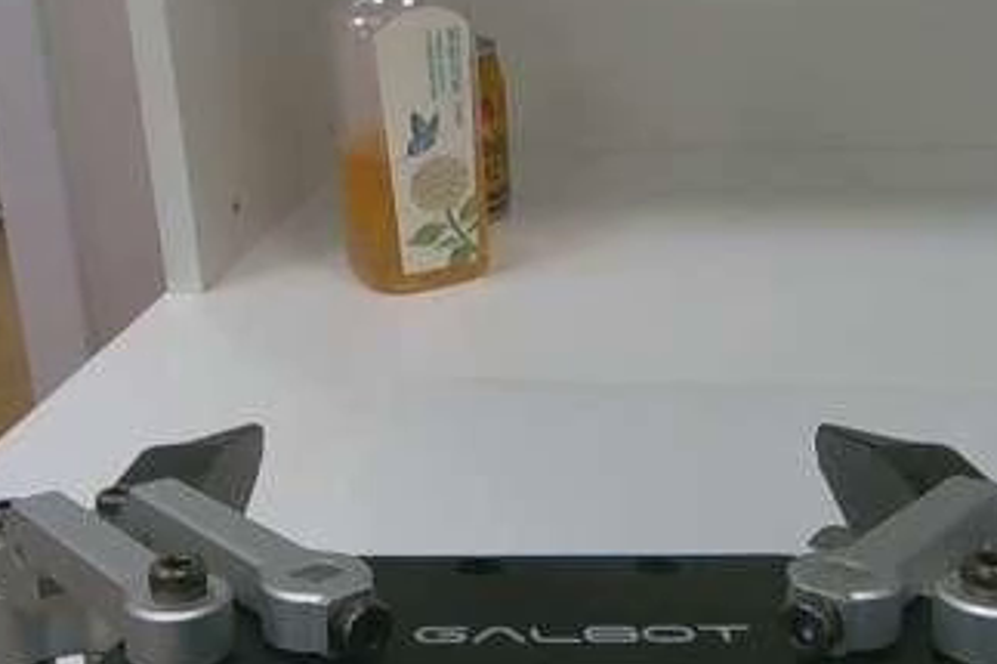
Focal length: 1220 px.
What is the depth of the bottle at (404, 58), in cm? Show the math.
Actual span ≈ 5.8 cm
Edges: (340, 64), (473, 53)
Span in the image = √((473 − 340)² + (64 − 53)²) = 133 px
Depth = focal length × actual span / span in the image = 1220 × 5.8 / 133 = 53.2 cm
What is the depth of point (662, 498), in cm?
36.5
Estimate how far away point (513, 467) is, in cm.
38.9
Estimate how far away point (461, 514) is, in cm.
36.7
